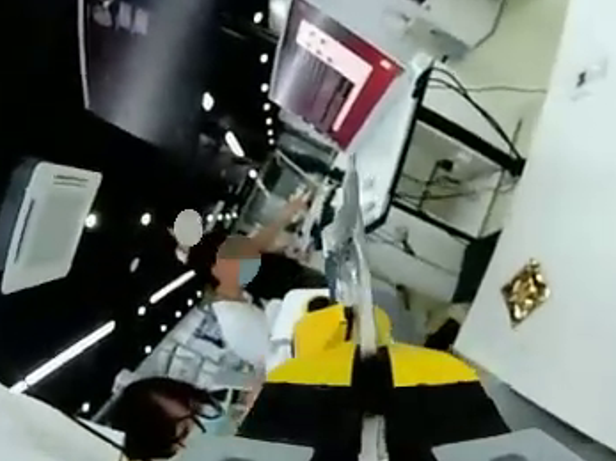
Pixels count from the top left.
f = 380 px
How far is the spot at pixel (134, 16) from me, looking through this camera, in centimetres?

57 centimetres

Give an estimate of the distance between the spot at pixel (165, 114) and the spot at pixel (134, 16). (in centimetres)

24 centimetres

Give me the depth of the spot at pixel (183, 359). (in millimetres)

5025 millimetres

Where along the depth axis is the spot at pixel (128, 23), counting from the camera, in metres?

0.59 metres

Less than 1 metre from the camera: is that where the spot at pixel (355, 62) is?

yes

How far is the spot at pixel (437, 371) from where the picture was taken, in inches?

3 inches

